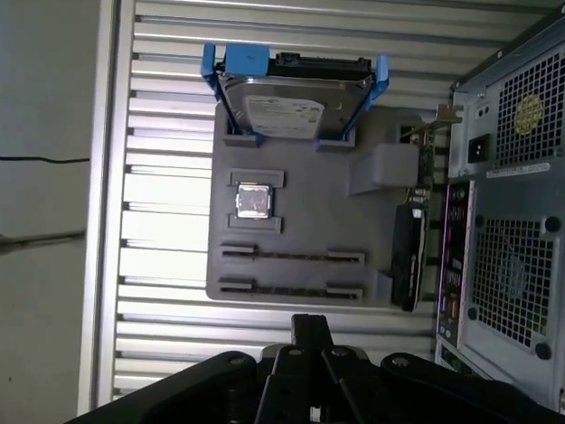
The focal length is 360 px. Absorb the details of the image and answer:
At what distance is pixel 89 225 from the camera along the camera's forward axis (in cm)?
37.3

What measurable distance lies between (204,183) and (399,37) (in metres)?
0.26

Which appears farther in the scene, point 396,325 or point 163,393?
point 396,325

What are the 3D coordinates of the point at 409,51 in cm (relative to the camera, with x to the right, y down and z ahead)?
(13.5, -17.1, 38.0)

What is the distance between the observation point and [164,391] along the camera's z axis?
0.293 ft

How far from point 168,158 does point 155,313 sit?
164mm

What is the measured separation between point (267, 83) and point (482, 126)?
231mm

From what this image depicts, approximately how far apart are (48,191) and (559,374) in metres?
1.38

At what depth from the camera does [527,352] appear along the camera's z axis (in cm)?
23.9

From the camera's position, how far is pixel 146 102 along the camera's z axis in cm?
37.7

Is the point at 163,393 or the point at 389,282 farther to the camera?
the point at 389,282

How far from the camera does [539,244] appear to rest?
0.775 feet

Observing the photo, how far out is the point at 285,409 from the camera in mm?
77

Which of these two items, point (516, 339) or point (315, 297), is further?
point (315, 297)

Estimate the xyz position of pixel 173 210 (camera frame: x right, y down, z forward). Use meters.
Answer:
(-0.115, -0.002, 0.377)

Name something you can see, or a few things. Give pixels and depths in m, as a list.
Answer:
- flat gray holder (356, 221): 0.371 m
- small square chip (254, 201): 0.358 m
- ram (293, 255): 0.368 m
- silver hard drive (288, 107): 0.268 m

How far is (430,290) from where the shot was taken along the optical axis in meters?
0.38

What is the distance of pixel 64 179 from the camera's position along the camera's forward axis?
3.915 ft
